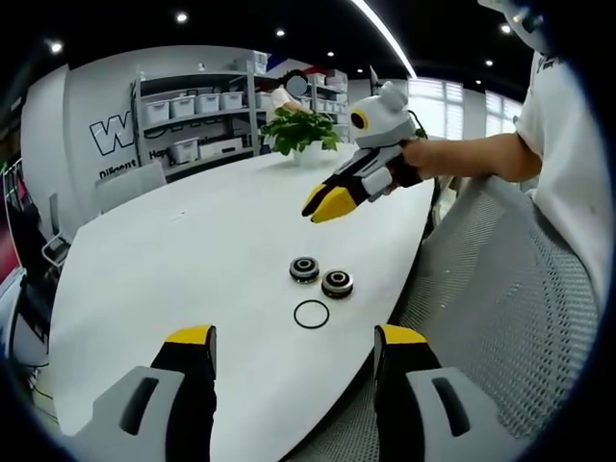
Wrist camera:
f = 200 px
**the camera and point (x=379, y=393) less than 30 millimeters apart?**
Nope.

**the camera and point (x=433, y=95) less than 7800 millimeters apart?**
Yep.

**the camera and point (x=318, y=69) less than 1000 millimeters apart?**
Nope.

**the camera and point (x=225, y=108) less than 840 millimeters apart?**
Nope.

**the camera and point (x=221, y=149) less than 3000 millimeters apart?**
Yep.

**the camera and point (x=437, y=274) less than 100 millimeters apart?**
Nope.

